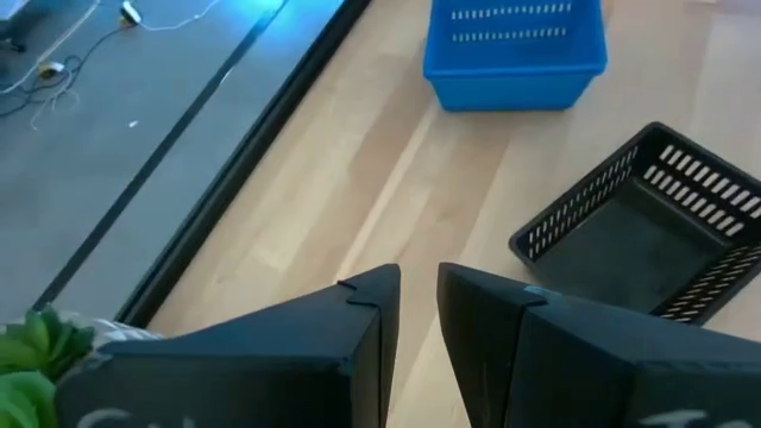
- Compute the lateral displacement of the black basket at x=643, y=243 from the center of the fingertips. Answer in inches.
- About 7.6 in right.
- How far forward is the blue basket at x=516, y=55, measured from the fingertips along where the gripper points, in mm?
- Roughly 367 mm.
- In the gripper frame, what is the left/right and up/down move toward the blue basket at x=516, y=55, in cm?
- The gripper should go 13.6 cm right and 8.0 cm up.
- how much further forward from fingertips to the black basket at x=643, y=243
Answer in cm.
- 18.0 cm forward.
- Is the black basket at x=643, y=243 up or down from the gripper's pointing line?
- It's down in the gripper's frame.
